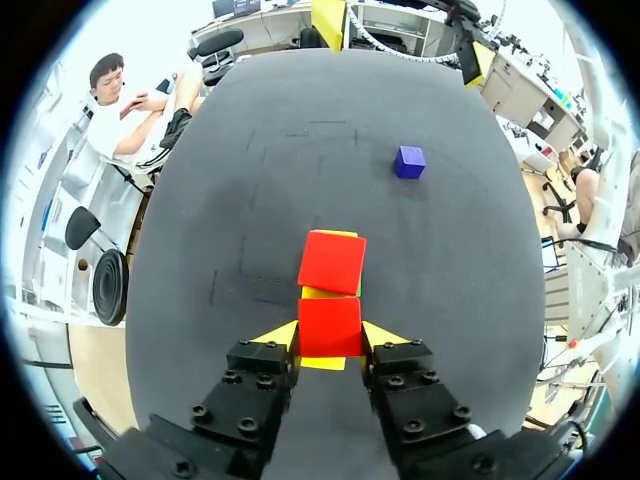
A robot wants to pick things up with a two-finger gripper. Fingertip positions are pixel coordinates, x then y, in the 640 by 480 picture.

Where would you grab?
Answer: [[381, 165], [430, 164]]

